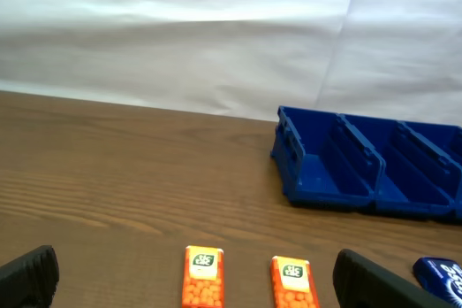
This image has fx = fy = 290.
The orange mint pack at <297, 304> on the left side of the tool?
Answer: No.
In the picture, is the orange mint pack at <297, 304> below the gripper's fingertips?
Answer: Yes.
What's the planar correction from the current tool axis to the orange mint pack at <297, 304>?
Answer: 87 mm right; 149 mm down.
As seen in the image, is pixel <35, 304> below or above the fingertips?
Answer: Below.
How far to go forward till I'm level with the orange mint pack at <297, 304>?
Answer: Around 101 mm.
